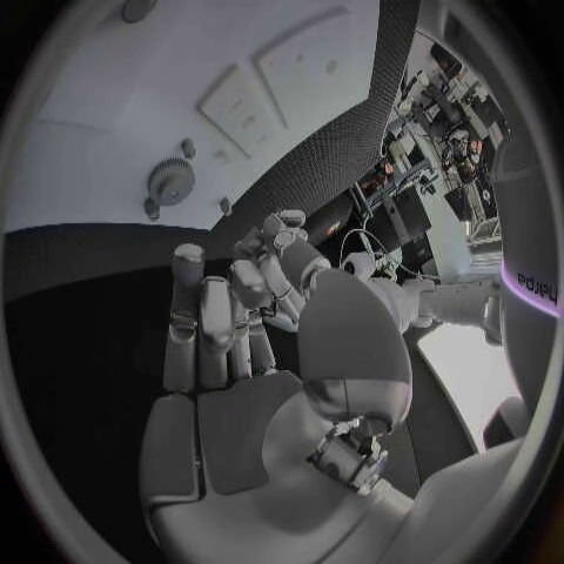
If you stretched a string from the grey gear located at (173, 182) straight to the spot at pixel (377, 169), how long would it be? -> A straight line from the grey gear located at (173, 182) to the spot at pixel (377, 169) would be 179.6 cm long.
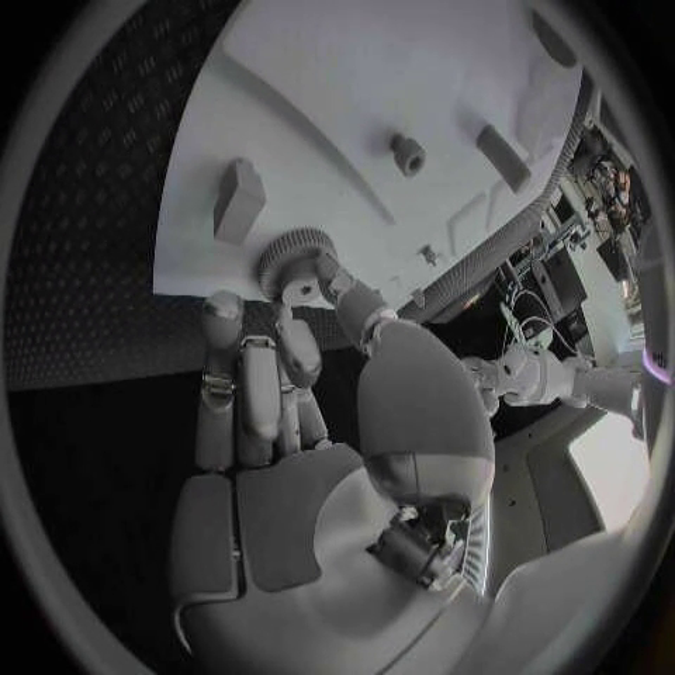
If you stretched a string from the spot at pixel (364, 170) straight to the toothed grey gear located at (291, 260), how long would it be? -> A straight line from the spot at pixel (364, 170) to the toothed grey gear located at (291, 260) would be 6.2 cm long.
